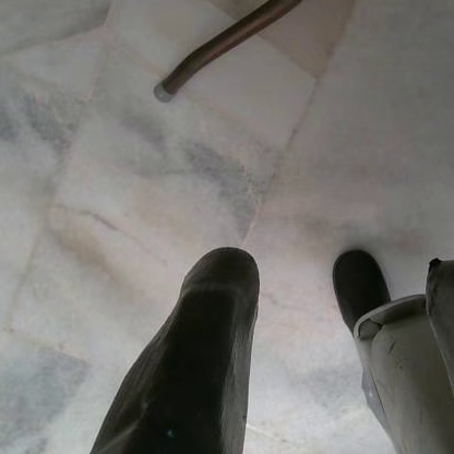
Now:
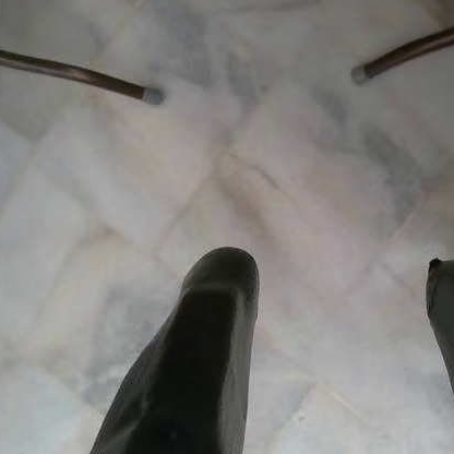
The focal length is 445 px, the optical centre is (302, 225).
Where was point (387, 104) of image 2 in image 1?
[201, 114]
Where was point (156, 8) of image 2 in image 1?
out of view
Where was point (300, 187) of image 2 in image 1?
[136, 221]
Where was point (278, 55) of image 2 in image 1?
[76, 87]
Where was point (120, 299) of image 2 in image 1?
out of view
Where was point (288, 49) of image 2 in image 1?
[85, 79]
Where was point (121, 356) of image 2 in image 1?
[3, 437]
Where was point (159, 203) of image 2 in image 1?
out of view
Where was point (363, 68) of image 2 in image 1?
[162, 83]
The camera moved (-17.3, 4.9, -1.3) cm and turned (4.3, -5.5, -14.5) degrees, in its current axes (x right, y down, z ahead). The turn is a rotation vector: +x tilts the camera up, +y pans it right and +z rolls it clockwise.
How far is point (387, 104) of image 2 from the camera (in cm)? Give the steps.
Same point in image 1: (201, 114)
Lens distortion: small
With the camera's turn undone = (201, 114) rotated by (-4.3, 5.5, 14.5) degrees = (272, 134)
Parallax in x = 272 − 387 = -115 px
Pixels from centre = 272 − 302 = -30 px
Depth = (focal length × move right − pixels from centre × move ahead) ÷ parallax = (445 × (-17.3) − (-30) × (-1.3)) ÷ (-115) = (-7698.5 − 39) ÷ (-115) = -7737.5 ÷ (-115) = 67.3 cm
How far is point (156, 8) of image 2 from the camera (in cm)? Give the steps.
Same point in image 1: out of view, so can't triangulate
Depth by eye ≈ 74.0 cm
